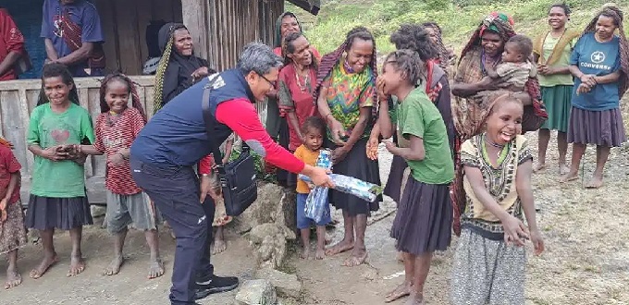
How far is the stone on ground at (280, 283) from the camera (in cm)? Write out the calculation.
Edge pixels: (256, 275), (302, 287)
Actual span ≈ 34.1 cm
Apparent span = √((302 − 256)² + (287 − 275)²) = 48 px
Focal length ≈ 560 px
Distance from the camera = focal length × actual span / apparent span = 560 × 34.1 / 48 = 397.8 cm
